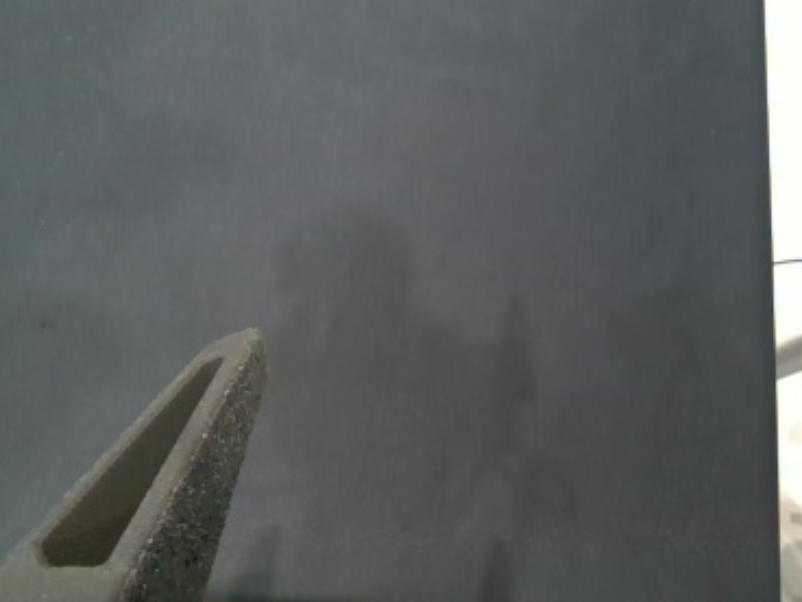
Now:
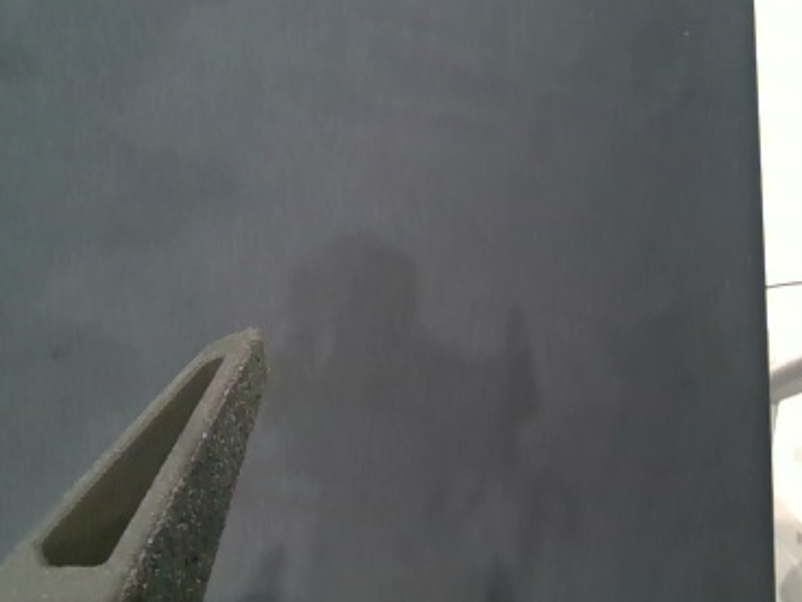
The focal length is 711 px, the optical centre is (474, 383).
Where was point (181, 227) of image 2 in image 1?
[173, 194]
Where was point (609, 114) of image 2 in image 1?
[614, 82]
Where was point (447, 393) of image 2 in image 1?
[447, 367]
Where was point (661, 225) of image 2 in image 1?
[666, 197]
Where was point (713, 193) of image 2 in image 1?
[720, 164]
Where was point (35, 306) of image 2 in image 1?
[21, 274]
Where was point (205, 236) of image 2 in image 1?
[198, 204]
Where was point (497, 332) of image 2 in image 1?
[499, 305]
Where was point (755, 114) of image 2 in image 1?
[763, 84]
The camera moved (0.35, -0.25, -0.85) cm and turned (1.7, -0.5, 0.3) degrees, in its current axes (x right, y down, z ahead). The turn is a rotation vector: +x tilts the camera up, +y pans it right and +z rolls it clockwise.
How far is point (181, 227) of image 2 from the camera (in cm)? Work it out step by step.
Same point in image 1: (173, 194)
Lens distortion: small
With the camera's turn undone = (173, 194) rotated by (-1.7, 0.5, -0.3) degrees = (182, 219)
Disparity in y = 219 - 227 = -8 px, too small to triangulate
Depth by eye ≈ 34.4 cm
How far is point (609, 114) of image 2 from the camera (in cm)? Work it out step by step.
Same point in image 1: (614, 82)
Lens distortion: small
With the camera's turn undone = (614, 82) rotated by (-1.7, 0.5, -0.3) degrees = (617, 105)
Disparity in y = 105 - 114 = -9 px, too small to triangulate
Depth by eye ≈ 42.9 cm
